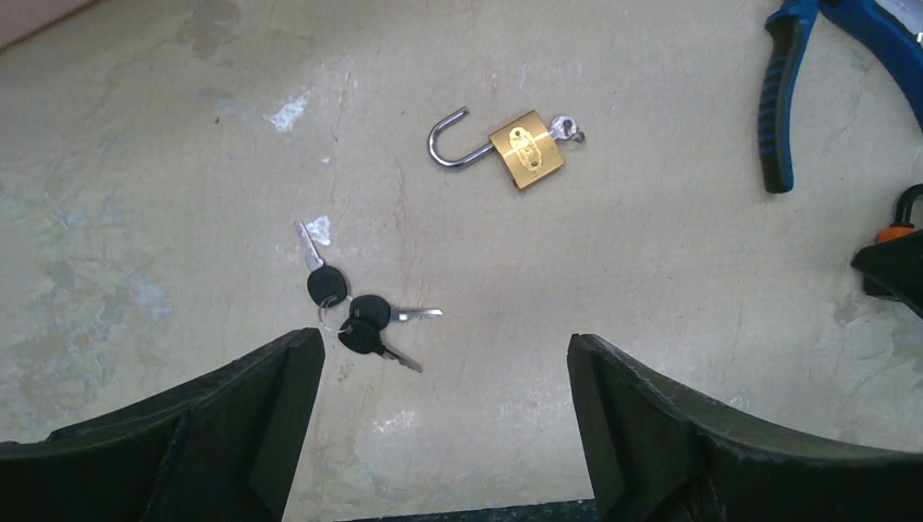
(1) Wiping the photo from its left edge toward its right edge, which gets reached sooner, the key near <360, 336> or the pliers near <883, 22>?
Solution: the key
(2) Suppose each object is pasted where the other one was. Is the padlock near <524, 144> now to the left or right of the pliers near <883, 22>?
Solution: right
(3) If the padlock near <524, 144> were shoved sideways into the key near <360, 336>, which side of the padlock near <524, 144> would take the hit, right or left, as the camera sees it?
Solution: left
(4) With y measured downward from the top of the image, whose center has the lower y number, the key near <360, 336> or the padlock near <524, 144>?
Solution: the padlock
